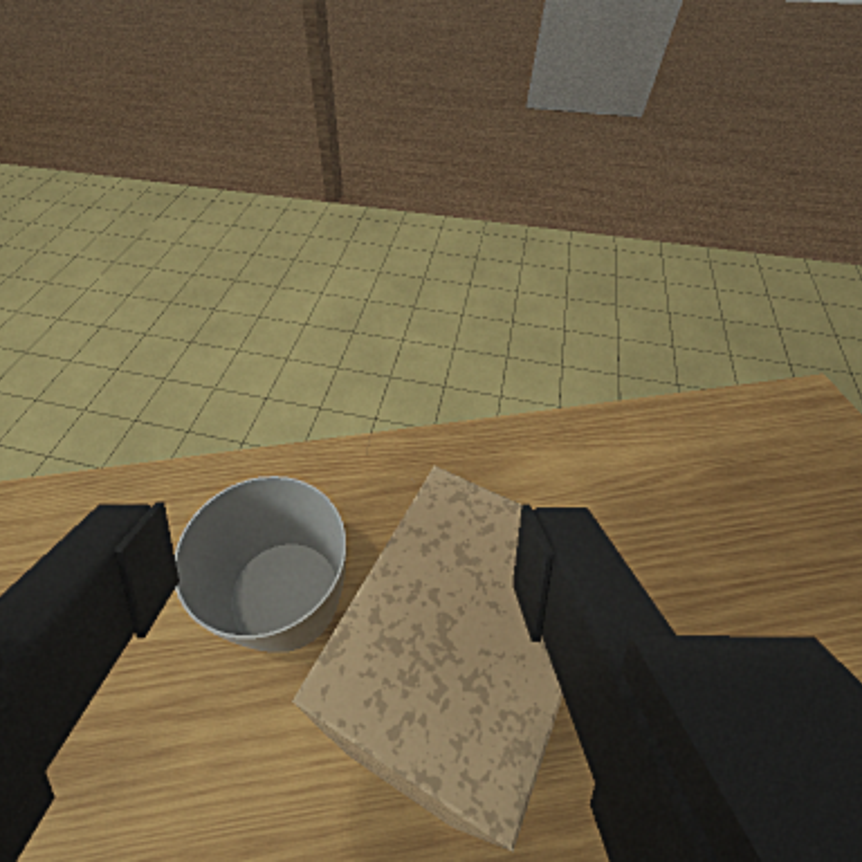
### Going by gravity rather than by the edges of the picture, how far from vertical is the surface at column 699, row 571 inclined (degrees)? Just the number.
90

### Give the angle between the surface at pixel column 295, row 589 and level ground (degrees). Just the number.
0

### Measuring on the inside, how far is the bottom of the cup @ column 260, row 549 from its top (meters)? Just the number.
0.059

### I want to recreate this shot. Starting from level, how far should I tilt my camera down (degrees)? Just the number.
53

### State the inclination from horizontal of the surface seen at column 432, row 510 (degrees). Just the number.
0

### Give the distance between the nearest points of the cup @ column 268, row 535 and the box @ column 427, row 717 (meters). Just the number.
0.030

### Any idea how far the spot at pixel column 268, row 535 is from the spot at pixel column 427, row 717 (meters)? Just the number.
0.184

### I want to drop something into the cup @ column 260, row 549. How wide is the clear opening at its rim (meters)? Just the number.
0.074

